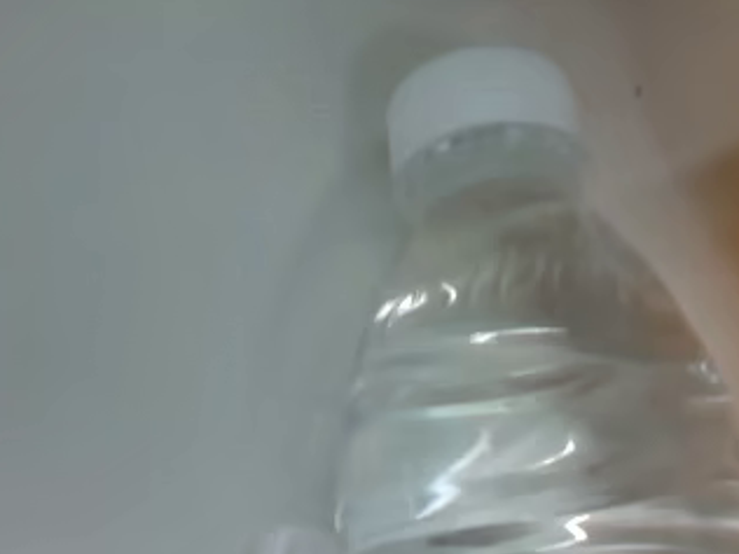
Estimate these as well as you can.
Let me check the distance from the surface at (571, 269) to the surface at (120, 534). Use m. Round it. ~0.08 m
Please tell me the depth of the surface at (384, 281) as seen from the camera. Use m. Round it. ~0.25 m
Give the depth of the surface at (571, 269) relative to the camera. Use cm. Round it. ~20 cm
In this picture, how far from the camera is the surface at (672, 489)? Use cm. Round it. ~18 cm
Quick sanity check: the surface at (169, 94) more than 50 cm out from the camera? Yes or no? no
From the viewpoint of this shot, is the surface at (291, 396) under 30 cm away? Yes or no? yes
